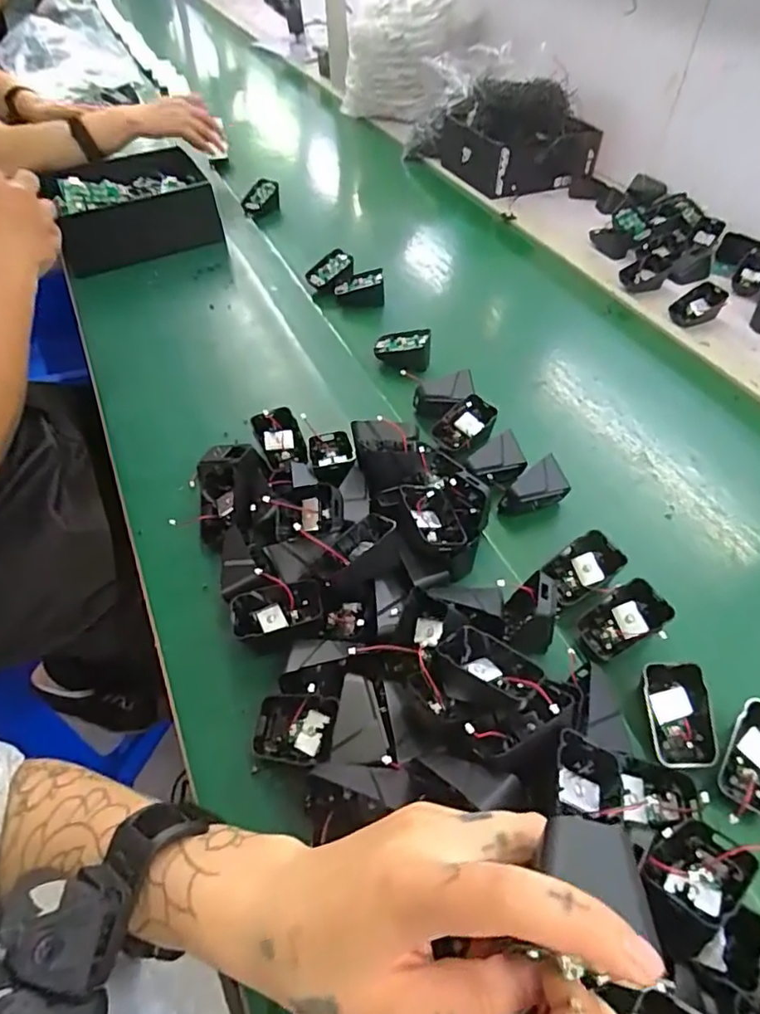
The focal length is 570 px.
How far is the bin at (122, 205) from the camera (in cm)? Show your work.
Opposite edges: (59, 226), (212, 186)
Physical size ~ 24.9 cm
Size in the image = sqrt((212 - 59)**2 + (226 - 186)**2) = 158 px
Depth = focal length * physical size / size in the image = 570 * 24.9 / 158 = 89.8 cm
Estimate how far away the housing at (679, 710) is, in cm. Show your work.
Opposite edges: (670, 664), (688, 770)
Physical size ~ 8.0 cm
Size in the image = sqrt((688 - 670)**2 + (770 - 664)**2) = 108 px
Depth = focal length * physical size / size in the image = 570 * 8.0 / 108 = 42.2 cm
